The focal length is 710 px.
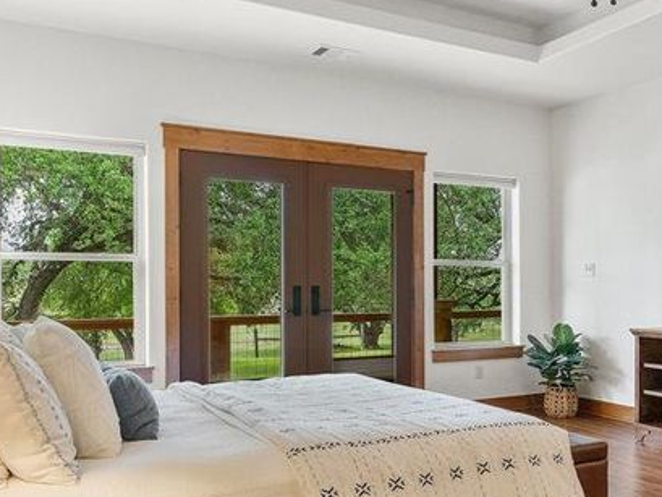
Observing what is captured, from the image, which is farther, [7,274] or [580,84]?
[580,84]

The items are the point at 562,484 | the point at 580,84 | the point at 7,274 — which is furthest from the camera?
the point at 580,84

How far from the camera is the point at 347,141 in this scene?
544 cm

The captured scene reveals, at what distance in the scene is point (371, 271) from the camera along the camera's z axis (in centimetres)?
556

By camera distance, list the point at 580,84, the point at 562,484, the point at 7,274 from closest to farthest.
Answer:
the point at 562,484, the point at 7,274, the point at 580,84

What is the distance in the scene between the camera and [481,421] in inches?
96.1

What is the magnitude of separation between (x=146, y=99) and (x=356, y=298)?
6.66 ft

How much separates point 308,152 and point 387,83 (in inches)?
35.1

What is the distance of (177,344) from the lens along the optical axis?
4.82 meters

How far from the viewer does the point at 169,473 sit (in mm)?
1995

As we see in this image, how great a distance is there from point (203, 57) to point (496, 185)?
267 cm

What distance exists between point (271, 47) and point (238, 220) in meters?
1.19

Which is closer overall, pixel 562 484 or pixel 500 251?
pixel 562 484

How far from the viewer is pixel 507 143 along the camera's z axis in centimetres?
610

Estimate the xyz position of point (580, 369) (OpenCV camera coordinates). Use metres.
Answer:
(2.11, 1.02, 5.73)

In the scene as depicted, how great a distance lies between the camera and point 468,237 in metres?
6.05

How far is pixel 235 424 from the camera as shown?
8.42 ft

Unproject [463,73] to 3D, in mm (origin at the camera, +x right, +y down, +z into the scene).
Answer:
(998, -1293, 5237)

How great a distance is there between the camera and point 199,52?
16.5 feet

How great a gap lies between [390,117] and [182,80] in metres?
1.58

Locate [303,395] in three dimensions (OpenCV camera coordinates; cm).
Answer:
(-11, 64, 309)

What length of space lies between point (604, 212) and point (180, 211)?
3357 mm
